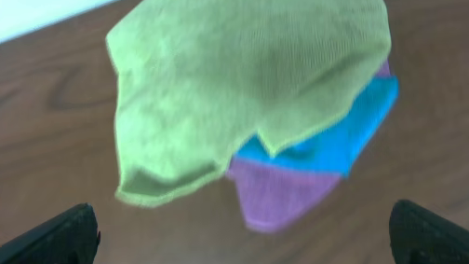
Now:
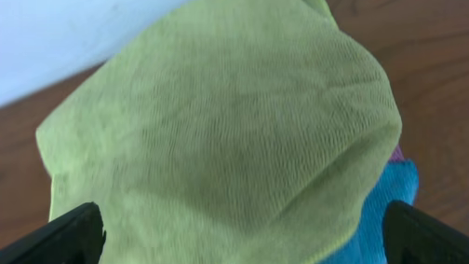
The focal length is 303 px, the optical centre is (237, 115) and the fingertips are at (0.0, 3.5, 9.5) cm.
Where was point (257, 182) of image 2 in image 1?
[283, 71]
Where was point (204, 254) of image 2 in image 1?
[241, 118]
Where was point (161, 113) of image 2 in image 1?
[212, 24]
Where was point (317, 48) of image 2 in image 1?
out of view
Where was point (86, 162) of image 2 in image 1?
[147, 62]
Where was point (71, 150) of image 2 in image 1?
[135, 52]
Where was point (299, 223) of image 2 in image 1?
[309, 102]
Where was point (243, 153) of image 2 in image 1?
[275, 52]
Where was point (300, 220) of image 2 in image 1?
[310, 100]
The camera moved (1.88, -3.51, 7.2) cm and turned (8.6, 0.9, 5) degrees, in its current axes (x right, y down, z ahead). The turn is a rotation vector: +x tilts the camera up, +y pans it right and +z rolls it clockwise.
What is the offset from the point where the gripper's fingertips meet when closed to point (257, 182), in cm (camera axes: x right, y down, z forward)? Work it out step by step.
Same point in image 1: (283, 71)
Lens distortion: small
Corrected for the turn = (283, 71) rotated by (-8.6, -0.9, -5) degrees = (276, 113)
Parallax in y = 113 − 182 = -69 px
Pixels from centre = 113 − 115 = -2 px
Depth = (focal length × move down − pixels from centre × move ahead) ÷ parallax = (303 × (-3.51) − (-2) × 7.2) ÷ (-69) = (-1063.53 − (-14.4)) ÷ (-69) = -1049.13 ÷ (-69) = 15.2 cm
Right of the camera = (x − centre x) × depth ÷ focal length = (257 − 237) × 15.2 ÷ 303 = 1.0 cm
Down from the camera = (y − centre y) × depth ÷ focal length = (182 − 115) × 15.2 ÷ 303 = 3.4 cm
From the fingertips = (right, down, depth) − fingertips = (1.0, 3.4, 15.2) − (0.0, 3.5, 9.5) = (1.0, -0.1, 5.7) cm
Between the fingers? no
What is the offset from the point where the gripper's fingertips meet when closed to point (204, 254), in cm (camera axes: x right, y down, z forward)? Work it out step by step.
Same point in image 1: (241, 118)
Lens distortion: small
Corrected for the turn = (241, 118) rotated by (-8.6, -0.9, -5) degrees = (239, 164)
Parallax in y = 164 − 254 = -90 px
Pixels from centre = 164 − 115 = 49 px
Depth = (focal length × move down − pixels from centre × move ahead) ÷ parallax = (303 × (-3.51) − 49 × 7.2) ÷ (-90) = (-1063.53 − 352.8) ÷ (-90) = -1416.33 ÷ (-90) = 15.7 cm
Right of the camera = (x − centre x) × depth ÷ focal length = (204 − 237) × 15.7 ÷ 303 = -1.7 cm
Down from the camera = (y − centre y) × depth ÷ focal length = (254 − 115) × 15.7 ÷ 303 = 7.2 cm
From the fingertips = (right, down, depth) − fingertips = (-1.7, 7.2, 15.7) − (0.0, 3.5, 9.5) = (-1.7, 3.7, 6.2) cm
Between the fingers? no
